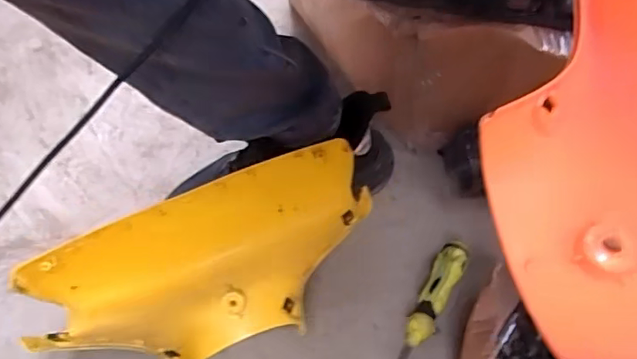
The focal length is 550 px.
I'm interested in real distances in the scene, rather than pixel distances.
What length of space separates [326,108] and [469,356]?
258mm

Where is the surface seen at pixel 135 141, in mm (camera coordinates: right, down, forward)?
(-232, -48, 705)

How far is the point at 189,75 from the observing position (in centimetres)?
43.7

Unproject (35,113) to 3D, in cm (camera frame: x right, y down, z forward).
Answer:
(-37.0, -8.6, 73.5)

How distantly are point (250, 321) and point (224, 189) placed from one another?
13.2 cm

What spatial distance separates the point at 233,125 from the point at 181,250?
0.457ft

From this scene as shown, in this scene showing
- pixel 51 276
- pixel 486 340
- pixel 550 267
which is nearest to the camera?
pixel 550 267

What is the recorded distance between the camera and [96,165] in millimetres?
681

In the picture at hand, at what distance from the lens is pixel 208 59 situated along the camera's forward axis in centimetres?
41.7

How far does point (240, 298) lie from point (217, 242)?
0.207 feet

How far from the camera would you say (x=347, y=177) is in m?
0.519

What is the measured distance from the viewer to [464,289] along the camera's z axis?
0.557m

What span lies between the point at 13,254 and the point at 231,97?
1.038 ft

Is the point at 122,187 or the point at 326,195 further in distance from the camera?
the point at 122,187

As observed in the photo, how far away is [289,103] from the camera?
493 millimetres

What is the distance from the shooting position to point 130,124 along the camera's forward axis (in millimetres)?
715

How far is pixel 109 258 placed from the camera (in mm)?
513

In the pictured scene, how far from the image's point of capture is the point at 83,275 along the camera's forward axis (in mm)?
506

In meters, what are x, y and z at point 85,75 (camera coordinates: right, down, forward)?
(-0.328, -0.146, 0.788)

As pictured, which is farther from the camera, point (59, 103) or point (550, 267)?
point (59, 103)

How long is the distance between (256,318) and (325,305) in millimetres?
72

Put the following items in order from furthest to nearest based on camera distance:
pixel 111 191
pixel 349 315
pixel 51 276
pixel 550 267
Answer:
pixel 111 191
pixel 349 315
pixel 51 276
pixel 550 267

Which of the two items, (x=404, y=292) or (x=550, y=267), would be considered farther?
(x=404, y=292)
